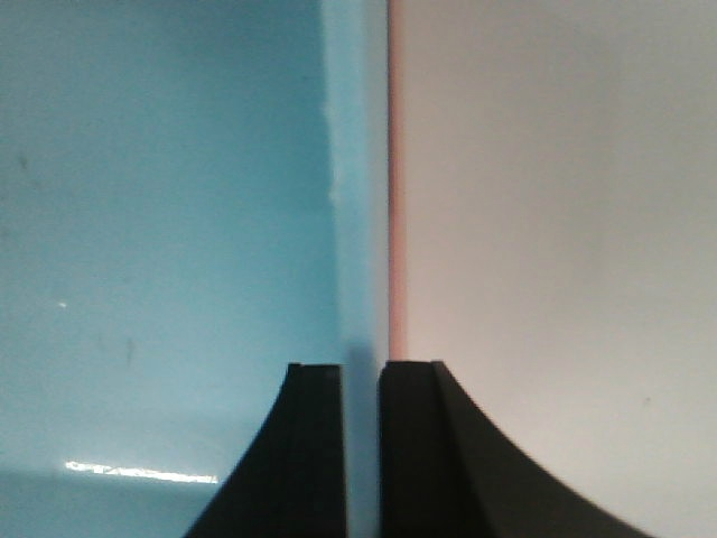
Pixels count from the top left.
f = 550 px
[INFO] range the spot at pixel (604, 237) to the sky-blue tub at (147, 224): 18 cm.
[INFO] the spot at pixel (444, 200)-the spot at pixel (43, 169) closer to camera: The spot at pixel (43, 169).
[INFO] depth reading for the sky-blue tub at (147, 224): 21 cm.
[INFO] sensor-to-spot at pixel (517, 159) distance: 23 cm.
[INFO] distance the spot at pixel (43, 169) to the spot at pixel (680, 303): 26 cm.
